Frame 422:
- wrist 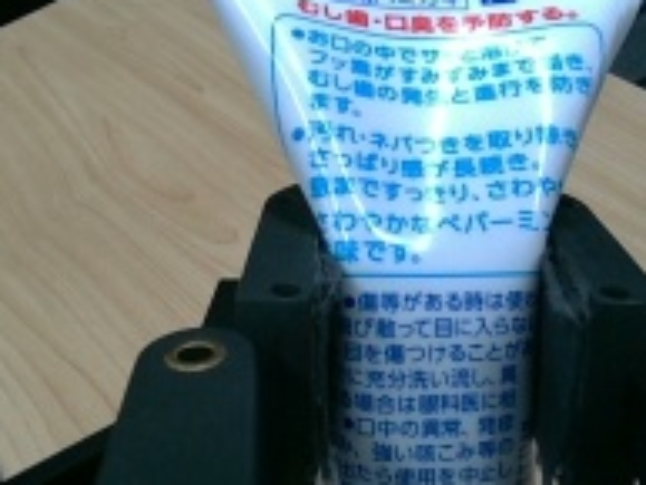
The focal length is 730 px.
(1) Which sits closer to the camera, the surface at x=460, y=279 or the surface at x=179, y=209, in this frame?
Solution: the surface at x=460, y=279
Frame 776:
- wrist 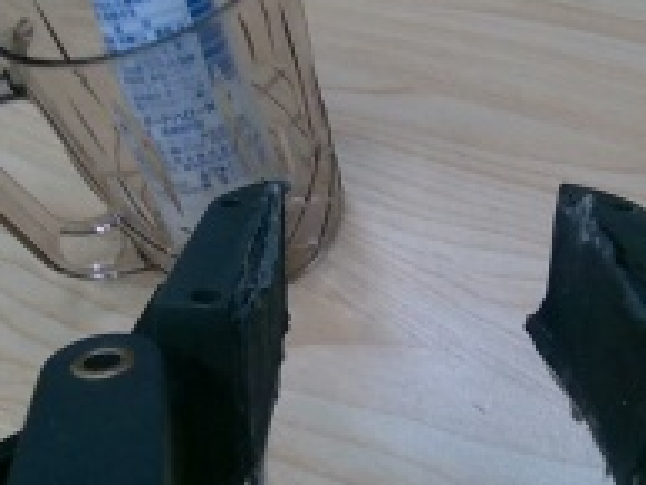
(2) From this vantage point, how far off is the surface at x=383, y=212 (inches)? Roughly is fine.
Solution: 10 in
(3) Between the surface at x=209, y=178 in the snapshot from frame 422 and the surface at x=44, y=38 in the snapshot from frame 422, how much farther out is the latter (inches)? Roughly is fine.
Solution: 5 in
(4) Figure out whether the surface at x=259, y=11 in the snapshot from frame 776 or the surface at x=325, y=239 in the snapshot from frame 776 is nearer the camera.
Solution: the surface at x=259, y=11 in the snapshot from frame 776
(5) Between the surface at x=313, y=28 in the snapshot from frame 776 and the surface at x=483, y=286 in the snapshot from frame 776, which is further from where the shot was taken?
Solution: the surface at x=313, y=28 in the snapshot from frame 776
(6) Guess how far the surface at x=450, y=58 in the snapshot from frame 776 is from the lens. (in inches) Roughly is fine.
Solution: 11 in
